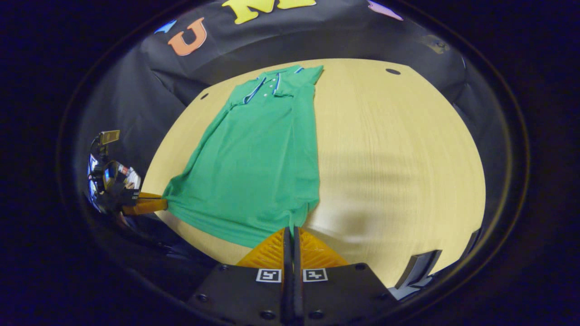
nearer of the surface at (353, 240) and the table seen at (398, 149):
the surface at (353, 240)
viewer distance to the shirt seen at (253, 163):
24.3 centimetres
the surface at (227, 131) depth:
30.8 centimetres
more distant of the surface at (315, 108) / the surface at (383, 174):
the surface at (315, 108)
